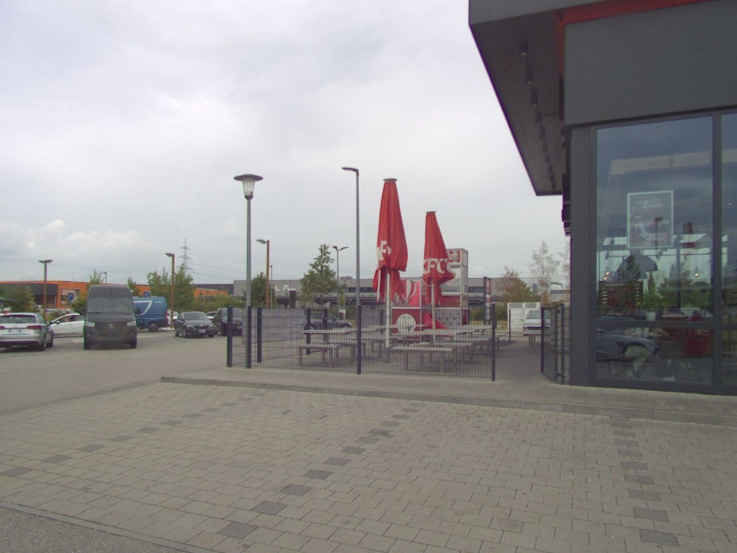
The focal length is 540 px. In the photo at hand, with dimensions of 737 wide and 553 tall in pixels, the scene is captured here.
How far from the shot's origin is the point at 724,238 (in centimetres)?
819

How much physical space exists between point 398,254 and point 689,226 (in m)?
24.8

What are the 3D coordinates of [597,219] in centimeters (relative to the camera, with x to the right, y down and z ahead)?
(360, -86, 884)

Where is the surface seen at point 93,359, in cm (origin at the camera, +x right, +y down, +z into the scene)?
(-865, 251, 1629)

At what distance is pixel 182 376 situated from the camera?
946 cm

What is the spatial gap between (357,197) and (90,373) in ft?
32.3

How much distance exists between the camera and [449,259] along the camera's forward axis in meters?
16.8

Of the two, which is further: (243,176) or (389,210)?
(389,210)

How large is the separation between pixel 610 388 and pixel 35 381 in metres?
10.3

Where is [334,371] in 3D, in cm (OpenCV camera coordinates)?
(-65, 176, 1022)

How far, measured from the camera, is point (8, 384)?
31.4 feet

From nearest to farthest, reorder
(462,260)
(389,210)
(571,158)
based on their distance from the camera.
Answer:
(571,158) < (389,210) < (462,260)

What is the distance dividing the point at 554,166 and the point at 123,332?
17.0 meters

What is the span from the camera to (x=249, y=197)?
11.6m

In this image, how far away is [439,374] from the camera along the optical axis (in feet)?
32.1

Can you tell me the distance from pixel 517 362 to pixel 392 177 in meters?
4.98

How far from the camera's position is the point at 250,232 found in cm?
1155

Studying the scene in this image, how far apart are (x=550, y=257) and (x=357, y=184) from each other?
4929cm

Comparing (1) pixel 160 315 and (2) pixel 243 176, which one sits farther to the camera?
(1) pixel 160 315

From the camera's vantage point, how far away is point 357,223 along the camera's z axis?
58.8 ft

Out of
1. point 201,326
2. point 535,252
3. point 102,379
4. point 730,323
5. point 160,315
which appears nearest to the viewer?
point 730,323

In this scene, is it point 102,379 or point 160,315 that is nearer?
point 102,379

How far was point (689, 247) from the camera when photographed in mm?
30857
